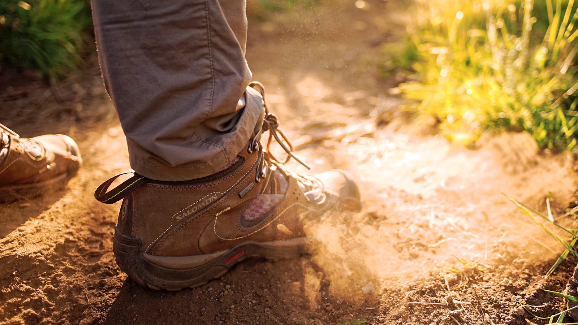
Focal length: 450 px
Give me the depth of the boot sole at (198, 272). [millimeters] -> 500 millimeters
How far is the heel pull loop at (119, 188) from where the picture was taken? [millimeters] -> 459 millimeters
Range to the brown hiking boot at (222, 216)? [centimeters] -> 49.8 centimeters
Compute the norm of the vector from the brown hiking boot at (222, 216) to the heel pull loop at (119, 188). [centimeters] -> 11.2 centimeters
